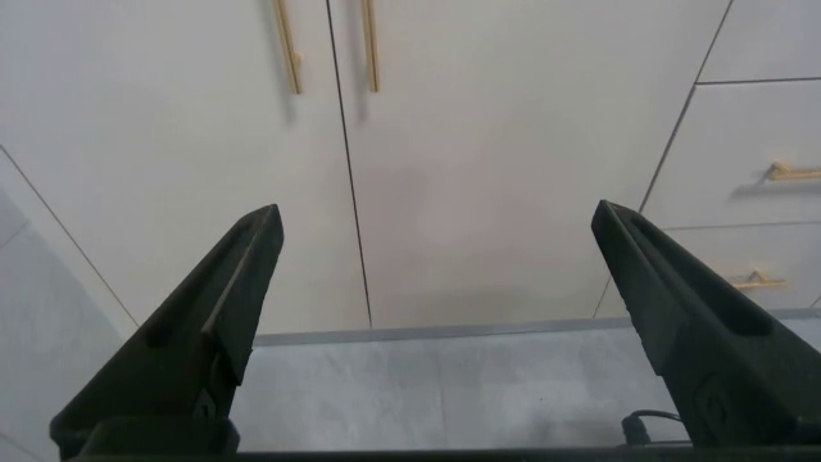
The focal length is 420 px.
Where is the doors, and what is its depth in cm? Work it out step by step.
Pixel: (515, 153)
Edge pixels: (358, 163), (654, 163)
Size in pixels = 654 − 358 = 296 px
Actual size ≈ 38.0 cm
Depth = focal length × actual size / size in pixels = 420 × 38.0 / 296 = 53.9 cm
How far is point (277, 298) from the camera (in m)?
0.669
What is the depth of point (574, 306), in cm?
73.0
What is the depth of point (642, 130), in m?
0.502
